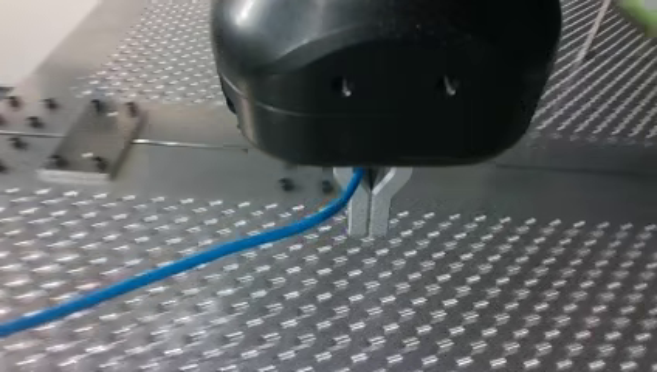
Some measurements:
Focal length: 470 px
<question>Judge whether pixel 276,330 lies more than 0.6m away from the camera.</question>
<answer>No.</answer>
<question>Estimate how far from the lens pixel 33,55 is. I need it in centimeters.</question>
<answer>53.6cm.</answer>
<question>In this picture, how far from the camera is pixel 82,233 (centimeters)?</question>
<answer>30.8cm.</answer>
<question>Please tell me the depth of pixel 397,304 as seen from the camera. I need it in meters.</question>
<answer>0.292m.</answer>
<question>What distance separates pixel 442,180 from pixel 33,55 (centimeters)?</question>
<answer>47.9cm.</answer>
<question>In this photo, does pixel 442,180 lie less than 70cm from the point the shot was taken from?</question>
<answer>Yes.</answer>
